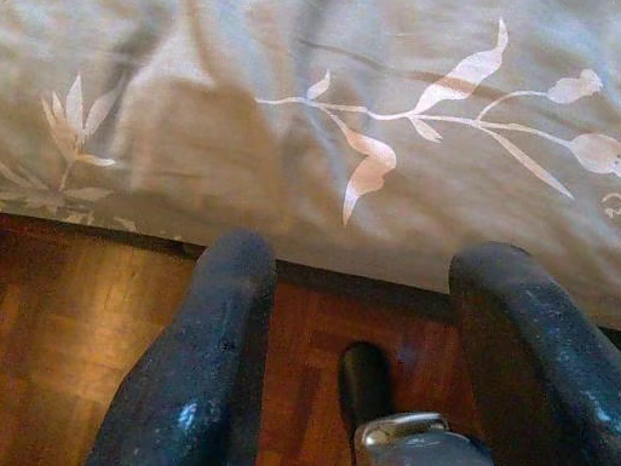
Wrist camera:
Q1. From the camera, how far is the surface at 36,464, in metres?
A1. 0.693 metres

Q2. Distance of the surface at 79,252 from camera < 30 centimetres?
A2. nope

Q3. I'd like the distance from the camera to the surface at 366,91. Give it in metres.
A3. 0.271 metres

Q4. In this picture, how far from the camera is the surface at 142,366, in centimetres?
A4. 6.5 centimetres

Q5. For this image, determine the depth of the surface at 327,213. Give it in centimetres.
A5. 28.7 centimetres

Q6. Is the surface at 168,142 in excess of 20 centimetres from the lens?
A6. yep

